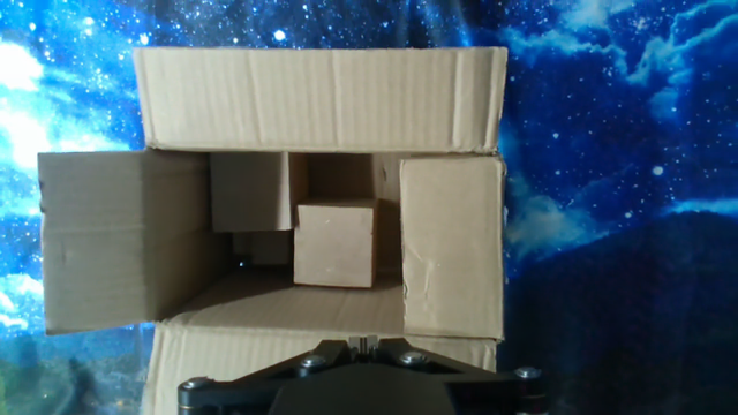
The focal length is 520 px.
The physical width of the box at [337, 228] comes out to 2.3 in.
